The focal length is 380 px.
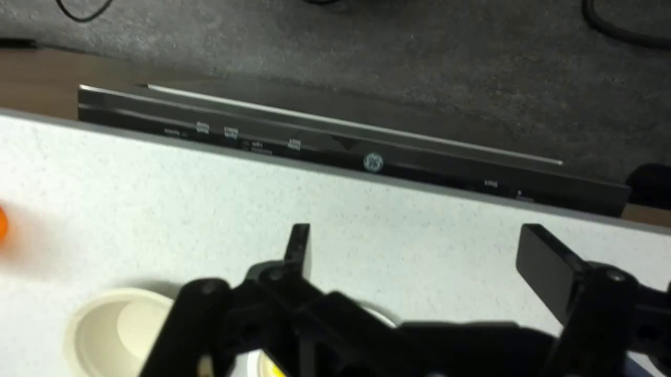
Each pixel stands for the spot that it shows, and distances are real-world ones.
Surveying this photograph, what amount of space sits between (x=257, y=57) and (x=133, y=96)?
2.440 feet

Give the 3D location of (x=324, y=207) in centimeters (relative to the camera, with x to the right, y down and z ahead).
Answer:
(-1.2, 1.7, 36.0)

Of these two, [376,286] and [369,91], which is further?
[369,91]

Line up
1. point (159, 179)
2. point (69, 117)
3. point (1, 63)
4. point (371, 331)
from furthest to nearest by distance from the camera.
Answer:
point (1, 63) > point (69, 117) > point (159, 179) > point (371, 331)

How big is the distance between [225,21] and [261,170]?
0.89 meters

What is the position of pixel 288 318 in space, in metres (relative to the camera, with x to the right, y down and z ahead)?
(-0.013, 0.034, 0.100)

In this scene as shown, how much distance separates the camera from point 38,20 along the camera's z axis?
1121 millimetres

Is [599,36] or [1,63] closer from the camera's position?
[1,63]

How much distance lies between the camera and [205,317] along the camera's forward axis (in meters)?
0.10

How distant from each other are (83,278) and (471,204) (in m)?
0.40

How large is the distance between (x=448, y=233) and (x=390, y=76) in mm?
782

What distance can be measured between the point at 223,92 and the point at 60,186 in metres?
0.27

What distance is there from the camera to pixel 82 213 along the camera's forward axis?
0.37 metres

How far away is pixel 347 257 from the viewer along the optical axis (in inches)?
14.84

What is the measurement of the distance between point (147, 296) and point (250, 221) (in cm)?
12.2

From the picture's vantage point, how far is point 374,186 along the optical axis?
13.78 inches

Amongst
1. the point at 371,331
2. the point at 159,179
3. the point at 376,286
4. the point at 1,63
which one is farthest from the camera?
the point at 1,63

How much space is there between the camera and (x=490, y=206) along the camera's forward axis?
35.2 cm

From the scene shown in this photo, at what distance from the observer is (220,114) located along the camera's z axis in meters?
0.39

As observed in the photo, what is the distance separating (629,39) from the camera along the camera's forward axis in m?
0.98

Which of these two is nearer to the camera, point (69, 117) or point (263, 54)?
point (69, 117)

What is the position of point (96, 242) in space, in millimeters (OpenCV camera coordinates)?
(-239, 53, 382)

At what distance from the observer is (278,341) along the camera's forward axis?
11.7 centimetres
